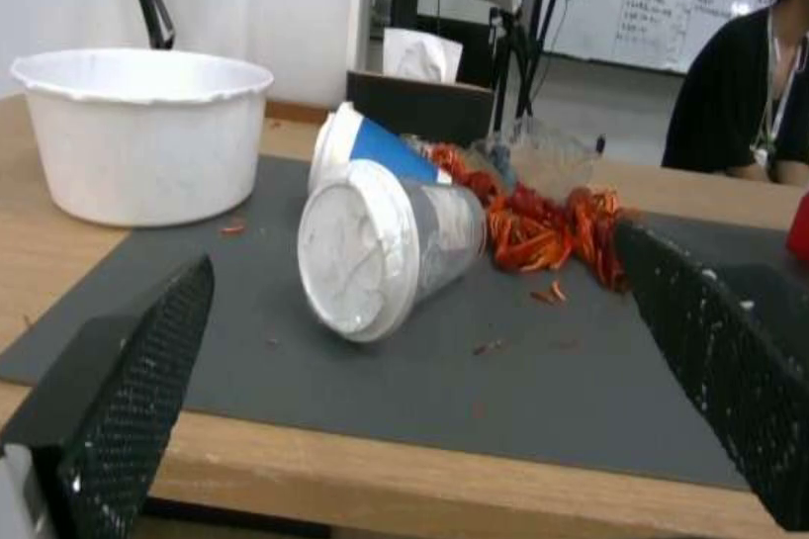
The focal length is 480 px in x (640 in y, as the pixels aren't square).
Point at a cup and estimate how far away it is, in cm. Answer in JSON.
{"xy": [385, 240], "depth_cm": 28.1}
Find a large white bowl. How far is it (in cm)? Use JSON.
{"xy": [147, 134], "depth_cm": 38.3}
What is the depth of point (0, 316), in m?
0.30
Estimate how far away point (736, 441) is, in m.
0.08
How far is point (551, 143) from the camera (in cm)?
63.0
